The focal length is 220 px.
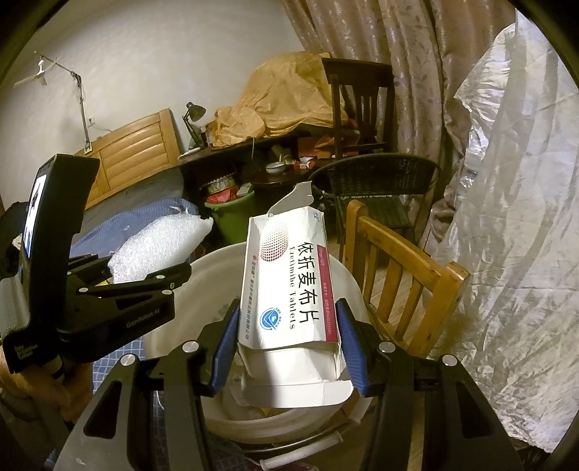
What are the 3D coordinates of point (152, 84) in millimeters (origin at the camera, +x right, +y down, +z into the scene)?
(-1309, -1531, 1382)

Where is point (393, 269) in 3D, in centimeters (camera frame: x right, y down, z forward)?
(18.6, 4.4, 36.7)

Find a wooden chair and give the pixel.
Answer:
(409, 275)

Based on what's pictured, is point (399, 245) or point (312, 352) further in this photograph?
point (399, 245)

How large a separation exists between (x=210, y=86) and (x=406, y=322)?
91.22 inches

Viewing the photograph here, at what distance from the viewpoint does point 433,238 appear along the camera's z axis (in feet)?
3.31

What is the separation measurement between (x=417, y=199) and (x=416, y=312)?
885 millimetres

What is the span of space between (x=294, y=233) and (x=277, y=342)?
0.07 meters

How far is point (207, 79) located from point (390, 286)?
227.2 centimetres

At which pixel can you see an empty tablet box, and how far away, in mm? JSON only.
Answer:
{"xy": [289, 290], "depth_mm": 110}

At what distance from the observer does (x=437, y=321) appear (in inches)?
10.01

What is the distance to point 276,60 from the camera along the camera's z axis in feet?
4.47

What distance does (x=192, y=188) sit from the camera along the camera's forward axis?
142.4 cm

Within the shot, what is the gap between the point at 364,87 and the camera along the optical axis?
2.910 ft

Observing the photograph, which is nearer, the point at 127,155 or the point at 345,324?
the point at 345,324

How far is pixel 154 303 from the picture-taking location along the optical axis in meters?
0.10

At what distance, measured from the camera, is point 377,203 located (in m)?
1.06

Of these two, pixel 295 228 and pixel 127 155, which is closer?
pixel 295 228

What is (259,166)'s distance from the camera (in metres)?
1.44
